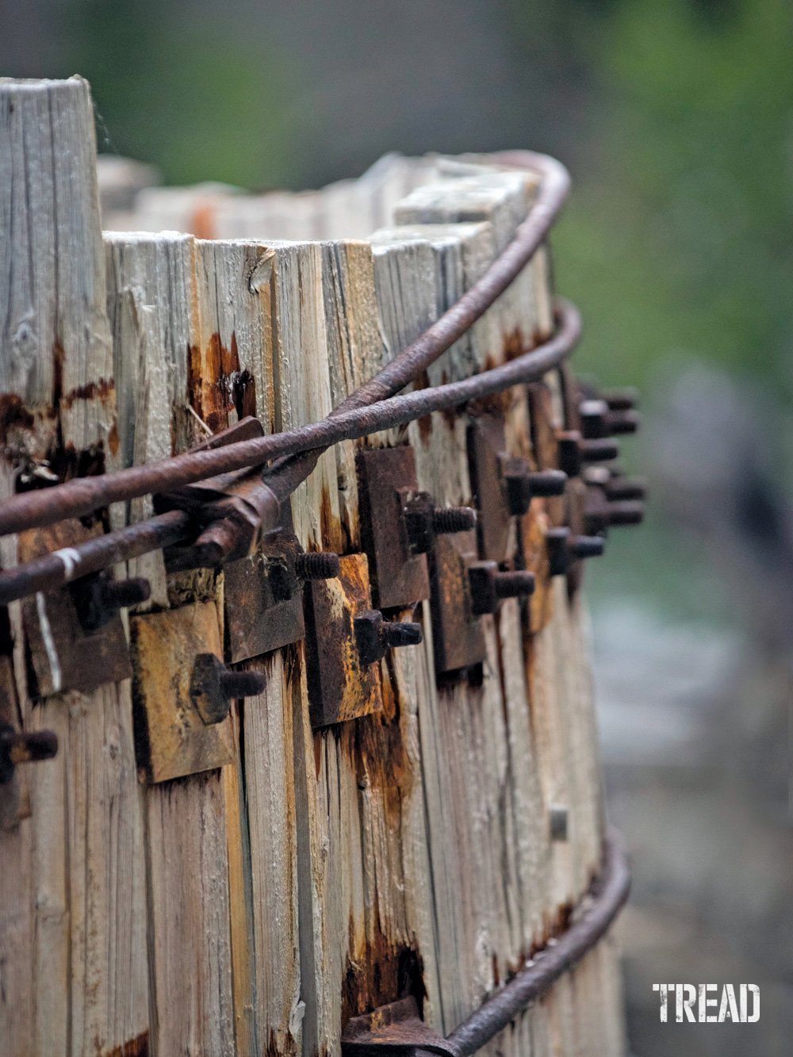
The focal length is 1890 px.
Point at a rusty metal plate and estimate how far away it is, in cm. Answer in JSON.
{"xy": [171, 695], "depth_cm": 111.7}
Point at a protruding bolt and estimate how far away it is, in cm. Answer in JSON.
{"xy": [107, 599], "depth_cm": 105.8}
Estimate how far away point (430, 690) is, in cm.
132.6
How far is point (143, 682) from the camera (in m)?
1.106
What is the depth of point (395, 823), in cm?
128.9
